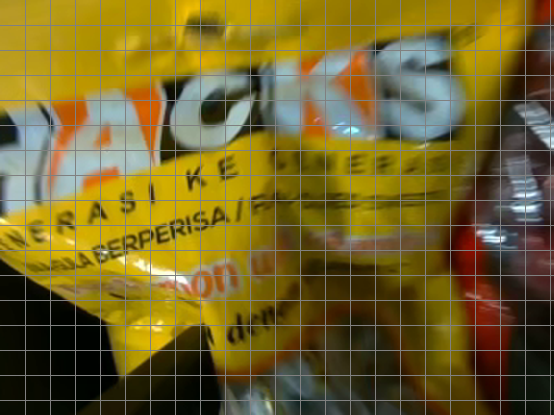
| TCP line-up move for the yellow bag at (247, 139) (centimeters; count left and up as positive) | (1.8, 3.9) |
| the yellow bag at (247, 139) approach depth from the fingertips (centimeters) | 1.1 |
